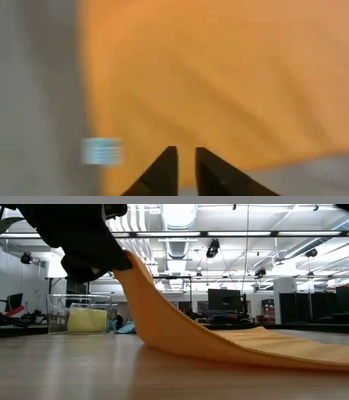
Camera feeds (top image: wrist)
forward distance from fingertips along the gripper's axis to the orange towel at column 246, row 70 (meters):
0.14
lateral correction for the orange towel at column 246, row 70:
right
